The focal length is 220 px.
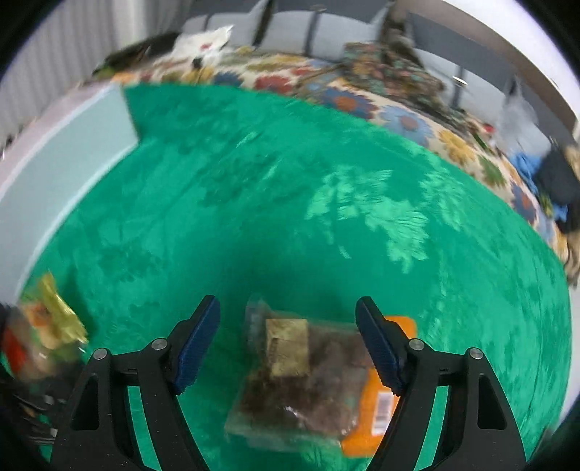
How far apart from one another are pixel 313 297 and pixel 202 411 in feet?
0.344

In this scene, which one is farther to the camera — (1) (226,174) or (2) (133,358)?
(1) (226,174)

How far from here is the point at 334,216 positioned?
0.595ft

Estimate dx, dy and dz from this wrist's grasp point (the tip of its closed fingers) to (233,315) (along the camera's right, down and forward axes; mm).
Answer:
(-35, 12, 5)

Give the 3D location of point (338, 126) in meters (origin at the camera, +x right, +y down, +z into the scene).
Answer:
(0.066, -0.149, 0.264)

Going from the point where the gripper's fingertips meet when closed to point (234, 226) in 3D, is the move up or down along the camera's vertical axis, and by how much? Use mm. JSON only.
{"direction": "up", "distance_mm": 47}

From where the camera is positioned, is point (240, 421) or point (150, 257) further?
point (150, 257)

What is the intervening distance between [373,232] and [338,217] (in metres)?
0.032

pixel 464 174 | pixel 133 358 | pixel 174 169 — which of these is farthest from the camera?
pixel 464 174

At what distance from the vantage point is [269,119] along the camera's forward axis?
0.264m

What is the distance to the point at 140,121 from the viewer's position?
0.268 metres

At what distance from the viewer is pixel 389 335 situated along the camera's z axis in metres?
0.077

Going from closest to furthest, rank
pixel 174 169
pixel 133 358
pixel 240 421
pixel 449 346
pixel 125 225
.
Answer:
pixel 133 358, pixel 240 421, pixel 449 346, pixel 125 225, pixel 174 169

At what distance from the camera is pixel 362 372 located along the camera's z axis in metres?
0.113

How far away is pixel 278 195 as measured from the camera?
189 millimetres

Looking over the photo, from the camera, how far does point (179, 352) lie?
0.066 metres

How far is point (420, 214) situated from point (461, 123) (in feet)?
2.141

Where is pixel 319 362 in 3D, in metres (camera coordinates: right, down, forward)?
(0.019, 0.072, 0.116)

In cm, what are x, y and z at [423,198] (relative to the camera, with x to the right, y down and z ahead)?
(14.4, -4.4, 20.4)

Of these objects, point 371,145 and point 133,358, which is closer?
point 133,358

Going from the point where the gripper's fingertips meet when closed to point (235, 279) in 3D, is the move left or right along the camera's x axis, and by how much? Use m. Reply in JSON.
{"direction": "left", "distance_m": 0.037}

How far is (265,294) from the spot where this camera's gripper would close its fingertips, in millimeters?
21

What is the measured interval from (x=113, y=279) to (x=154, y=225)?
0.058m

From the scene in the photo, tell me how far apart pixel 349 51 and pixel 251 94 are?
0.563 m

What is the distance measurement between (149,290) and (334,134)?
0.257 m

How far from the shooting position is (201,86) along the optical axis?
0.347m

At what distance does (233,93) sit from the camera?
12.51 inches
